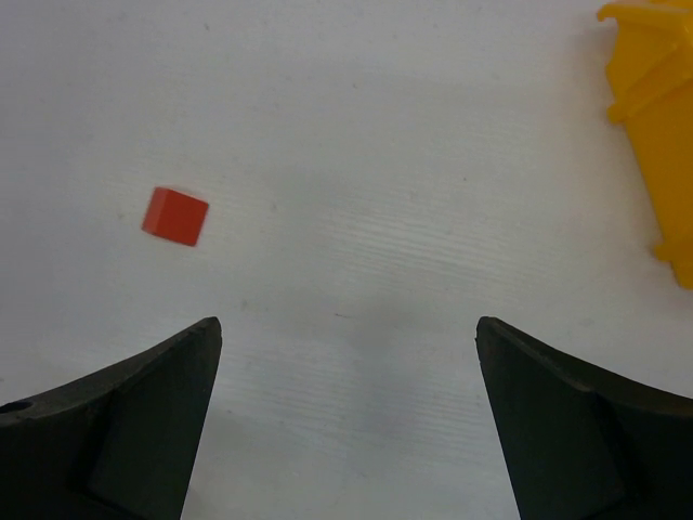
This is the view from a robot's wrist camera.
nearest to cam (the point at [551, 369]|the lone red block @ [174, 216]): point at [551, 369]
the lone red block @ [174, 216] to the point at [134, 347] straight line (inches): 3.5
the yellow bin @ [655, 130] / the point at [292, 353] distance (inches): 9.4
